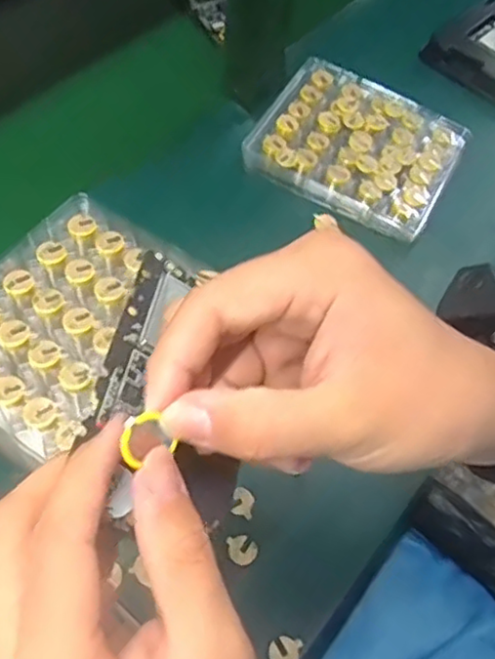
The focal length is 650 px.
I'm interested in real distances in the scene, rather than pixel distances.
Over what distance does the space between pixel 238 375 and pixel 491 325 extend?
0.125 m

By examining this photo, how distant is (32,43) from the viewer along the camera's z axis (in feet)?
3.542

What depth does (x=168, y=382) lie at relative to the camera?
0.720 feet

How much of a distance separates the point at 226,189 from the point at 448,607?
438mm

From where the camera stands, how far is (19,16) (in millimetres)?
1052

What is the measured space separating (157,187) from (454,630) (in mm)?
505

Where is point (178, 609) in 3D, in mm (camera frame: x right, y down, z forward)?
(-21, 87, 200)

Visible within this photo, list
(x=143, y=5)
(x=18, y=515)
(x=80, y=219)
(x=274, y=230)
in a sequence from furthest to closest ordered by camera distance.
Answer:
1. (x=143, y=5)
2. (x=274, y=230)
3. (x=80, y=219)
4. (x=18, y=515)

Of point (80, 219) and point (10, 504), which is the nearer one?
point (10, 504)

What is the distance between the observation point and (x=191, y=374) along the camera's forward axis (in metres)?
0.224

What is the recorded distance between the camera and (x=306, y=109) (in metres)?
0.596

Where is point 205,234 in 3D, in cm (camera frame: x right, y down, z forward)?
(-4.5, -10.1, 70.2)

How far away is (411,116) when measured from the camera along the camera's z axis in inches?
23.97

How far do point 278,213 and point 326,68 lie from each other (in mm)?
142

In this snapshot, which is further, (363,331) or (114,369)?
(114,369)

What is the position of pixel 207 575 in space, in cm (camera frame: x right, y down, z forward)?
(-1.3, 7.8, 20.6)

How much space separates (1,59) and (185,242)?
0.617m

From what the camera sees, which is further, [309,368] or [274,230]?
[274,230]

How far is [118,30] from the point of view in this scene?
1065 mm

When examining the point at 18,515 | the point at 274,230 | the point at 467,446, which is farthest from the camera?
the point at 274,230

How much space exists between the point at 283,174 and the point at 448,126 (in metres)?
0.163

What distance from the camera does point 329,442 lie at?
214 mm

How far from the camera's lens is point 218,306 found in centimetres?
22.2
